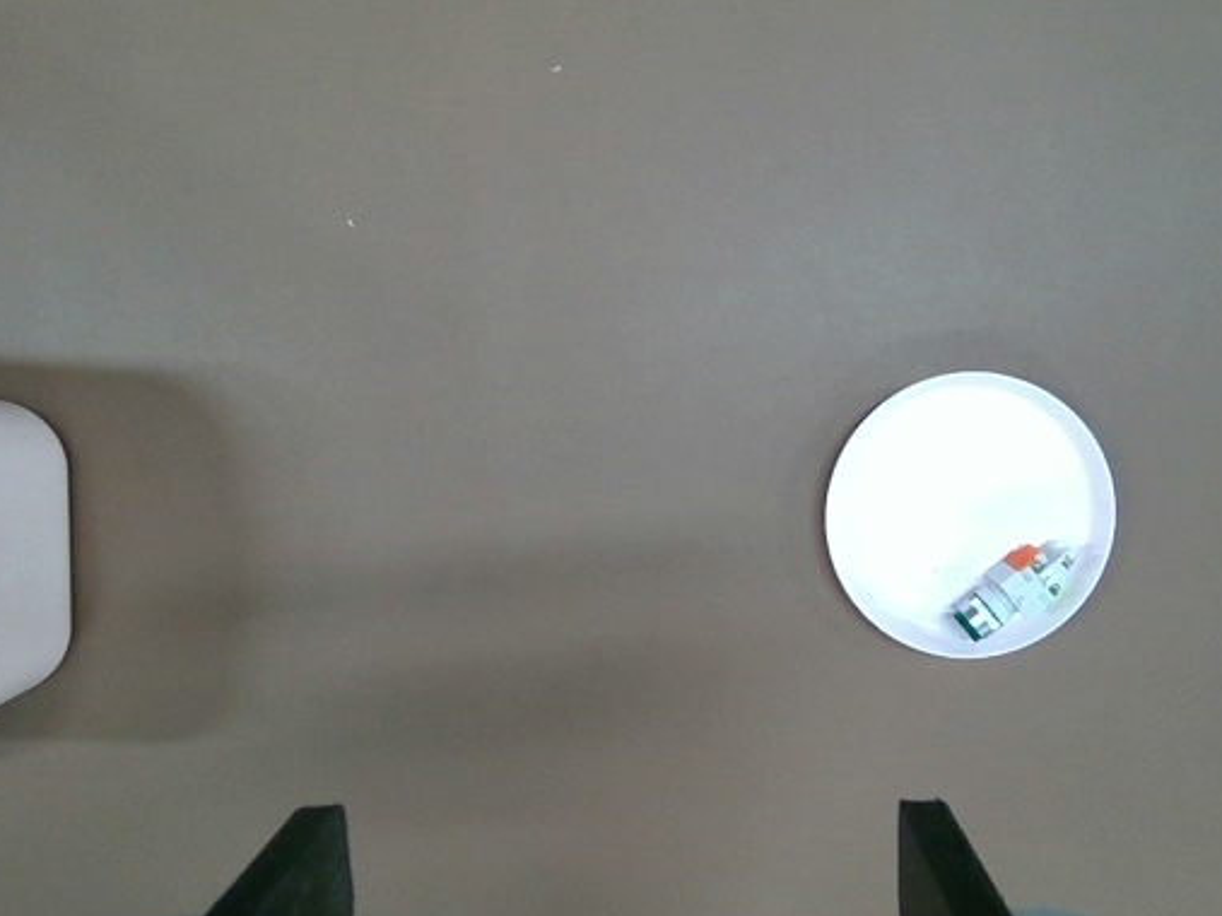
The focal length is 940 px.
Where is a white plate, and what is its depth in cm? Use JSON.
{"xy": [972, 466], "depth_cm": 60.4}
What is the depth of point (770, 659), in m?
0.625
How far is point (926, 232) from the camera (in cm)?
59.9
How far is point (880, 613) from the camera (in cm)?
60.9
